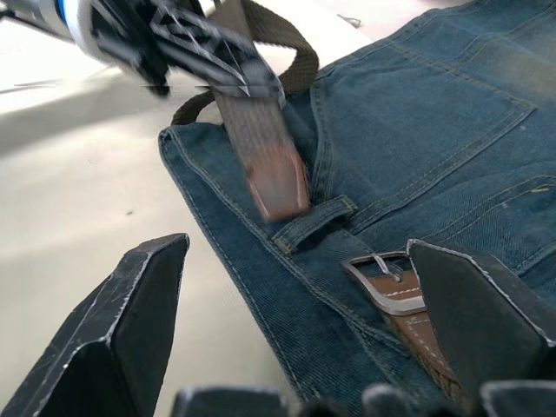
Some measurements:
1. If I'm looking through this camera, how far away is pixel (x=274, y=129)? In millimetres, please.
179 mm
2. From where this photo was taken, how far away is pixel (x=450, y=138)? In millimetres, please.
227 mm
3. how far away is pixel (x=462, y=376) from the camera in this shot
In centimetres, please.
7.9 cm
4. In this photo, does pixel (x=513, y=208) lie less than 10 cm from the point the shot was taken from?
no
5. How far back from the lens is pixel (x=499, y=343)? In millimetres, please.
66 mm
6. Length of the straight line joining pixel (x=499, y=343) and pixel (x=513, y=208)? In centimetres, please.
14.7 cm
